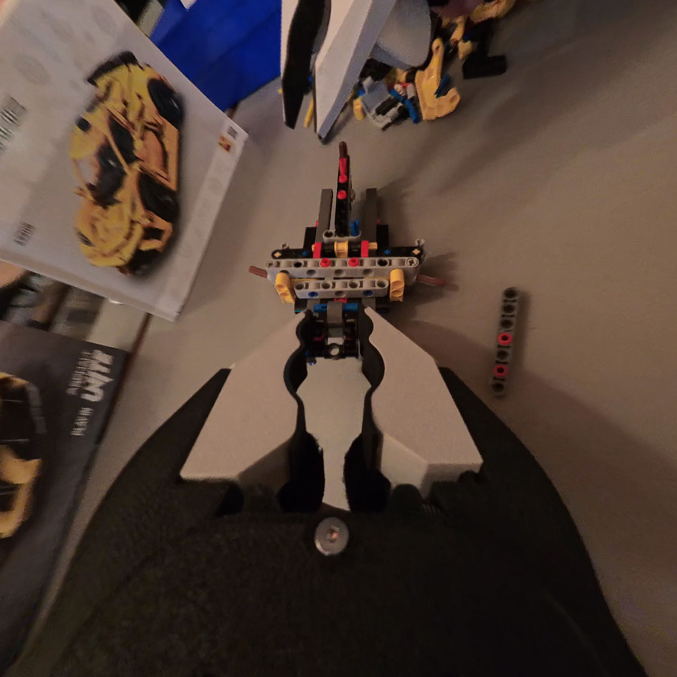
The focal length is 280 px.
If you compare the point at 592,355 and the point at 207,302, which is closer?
the point at 592,355

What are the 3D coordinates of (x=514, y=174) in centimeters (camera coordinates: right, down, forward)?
(10.5, -9.8, 17.0)

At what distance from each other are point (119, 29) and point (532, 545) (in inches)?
18.70

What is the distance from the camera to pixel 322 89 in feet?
0.464

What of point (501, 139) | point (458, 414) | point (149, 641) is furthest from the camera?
point (501, 139)

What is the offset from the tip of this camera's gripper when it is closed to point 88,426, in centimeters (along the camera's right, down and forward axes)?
(-28.0, 11.2, 16.5)

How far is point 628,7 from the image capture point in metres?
0.167

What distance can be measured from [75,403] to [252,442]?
14.17 inches

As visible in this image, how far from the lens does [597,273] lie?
133 mm

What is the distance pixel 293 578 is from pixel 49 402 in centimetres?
38.3

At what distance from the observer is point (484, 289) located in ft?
0.518

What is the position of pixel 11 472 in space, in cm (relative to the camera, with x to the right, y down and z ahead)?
(-31.0, 12.7, 26.9)

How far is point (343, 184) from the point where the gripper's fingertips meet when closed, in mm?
86

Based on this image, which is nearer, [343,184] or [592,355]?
[592,355]

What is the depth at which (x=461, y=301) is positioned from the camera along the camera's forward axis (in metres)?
0.162

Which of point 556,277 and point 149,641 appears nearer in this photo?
point 149,641

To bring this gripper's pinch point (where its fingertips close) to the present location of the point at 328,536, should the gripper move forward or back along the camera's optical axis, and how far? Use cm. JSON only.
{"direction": "back", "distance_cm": 10.1}

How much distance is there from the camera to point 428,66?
0.730 ft

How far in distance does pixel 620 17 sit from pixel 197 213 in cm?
37.4

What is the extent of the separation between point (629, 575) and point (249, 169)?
0.435 meters

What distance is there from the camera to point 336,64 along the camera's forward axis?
134 mm

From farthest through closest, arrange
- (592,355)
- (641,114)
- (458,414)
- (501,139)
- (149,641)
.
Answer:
1. (501,139)
2. (641,114)
3. (592,355)
4. (458,414)
5. (149,641)

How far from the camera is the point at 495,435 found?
0.072 metres

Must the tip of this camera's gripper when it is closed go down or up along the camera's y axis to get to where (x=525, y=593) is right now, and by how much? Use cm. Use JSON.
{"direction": "down", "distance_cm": 5.3}

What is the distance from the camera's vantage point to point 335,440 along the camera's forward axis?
17.6 cm

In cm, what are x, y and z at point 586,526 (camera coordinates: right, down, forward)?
(9.6, 7.2, 10.9)

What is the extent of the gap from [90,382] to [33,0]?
337 mm
